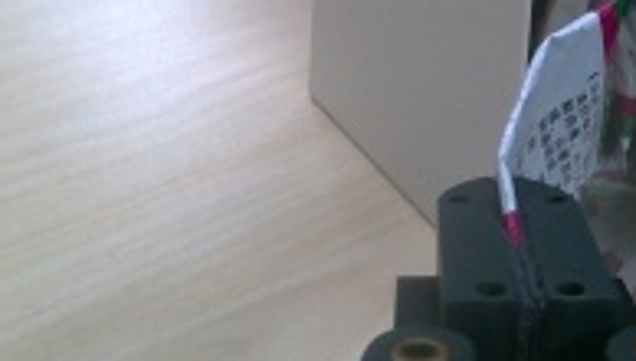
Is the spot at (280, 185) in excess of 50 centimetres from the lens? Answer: no
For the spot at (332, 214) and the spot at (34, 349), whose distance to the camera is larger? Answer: The spot at (332, 214), I'd say.
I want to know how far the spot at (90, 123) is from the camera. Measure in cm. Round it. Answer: I'd say 30 centimetres.
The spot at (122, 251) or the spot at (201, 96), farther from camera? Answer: It would be the spot at (201, 96).
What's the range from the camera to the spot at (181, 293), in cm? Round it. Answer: Roughly 25 centimetres.
